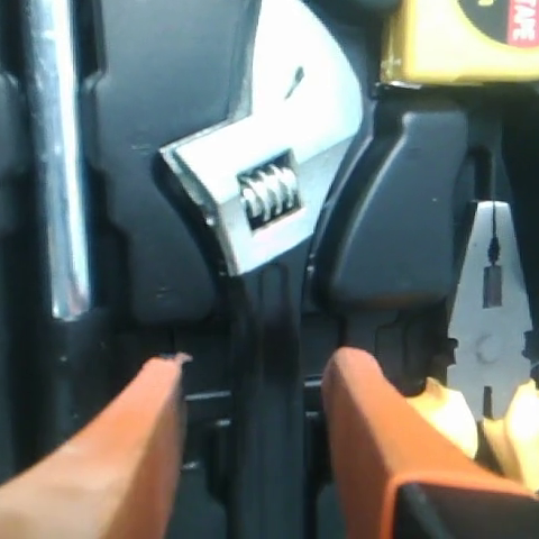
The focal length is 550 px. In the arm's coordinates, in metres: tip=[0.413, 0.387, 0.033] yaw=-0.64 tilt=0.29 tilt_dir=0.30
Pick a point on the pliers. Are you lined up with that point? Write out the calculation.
Pliers: at (491, 326)
Spot straight below the gripper: (247, 365)
Offset right in the picture ≈ 0.068 m
Offset up in the picture ≈ 0.007 m
Picture right, in the arm's axes = (cos(yaw), sin(yaw)) = (cos(-0.64), sin(-0.64)) = (0.802, -0.597)
Picture up, in the arm's axes = (-sin(yaw), cos(yaw)) = (0.597, 0.802)
Move = offset right · picture right + offset up · picture up = 0.068 · (0.802, -0.597) + 0.007 · (0.597, 0.802) = (0.059, -0.035) m
New position = tip + move = (0.413, 0.387) + (0.059, -0.035) = (0.472, 0.352) m
Distance to move = √(0.059² + (-0.035)²) = 0.069 m
Lined up (within 0.02 m)? 0.069 ≥ 0.02, so no
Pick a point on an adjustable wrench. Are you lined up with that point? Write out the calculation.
Adjustable wrench: at (265, 202)
Spot straight below the gripper: (247, 365)
Offset right in the picture ≈ 0.002 m
Offset up in the picture ≈ 0.040 m
Picture right, in the arm's axes = (cos(yaw), sin(yaw)) = (cos(-0.64), sin(-0.64)) = (0.802, -0.597)
Picture up, in the arm's axes = (-sin(yaw), cos(yaw)) = (0.597, 0.802)
Move = offset right · picture right + offset up · picture up = 0.002 · (0.802, -0.597) + 0.040 · (0.597, 0.802) = (0.025, 0.031) m
New position = tip + move = (0.413, 0.387) + (0.025, 0.031) = (0.438, 0.418) m
Distance to move = √(0.025² + 0.031²) = 0.040 m
Lined up (within 0.02 m)? 0.040 ≥ 0.02, so no
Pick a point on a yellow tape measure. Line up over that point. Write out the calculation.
Yellow tape measure: at (478, 40)
Spot straight below the gripper: (247, 365)
Offset right in the picture ≈ 0.053 m
Offset up in the picture ≈ 0.079 m
Picture right, in the arm's axes = (cos(yaw), sin(yaw)) = (cos(-0.64), sin(-0.64)) = (0.802, -0.597)
Picture up, in the arm's axes = (-sin(yaw), cos(yaw)) = (0.597, 0.802)
Move = offset right · picture right + offset up · picture up = 0.053 · (0.802, -0.597) + 0.079 · (0.597, 0.802) = (0.090, 0.032) m
New position = tip + move = (0.413, 0.387) + (0.090, 0.032) = (0.503, 0.419) m
Distance to move = √(0.090² + 0.032²) = 0.096 m
Lined up already (within 0.02 m)? 0.096 ≥ 0.02, so no
